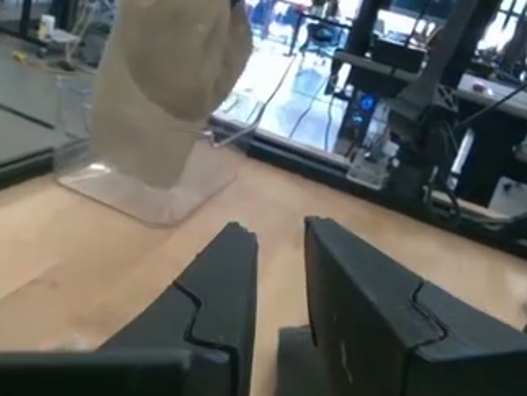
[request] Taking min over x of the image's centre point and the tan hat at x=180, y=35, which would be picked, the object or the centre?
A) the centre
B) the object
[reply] B
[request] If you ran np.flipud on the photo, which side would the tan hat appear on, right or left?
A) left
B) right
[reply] A
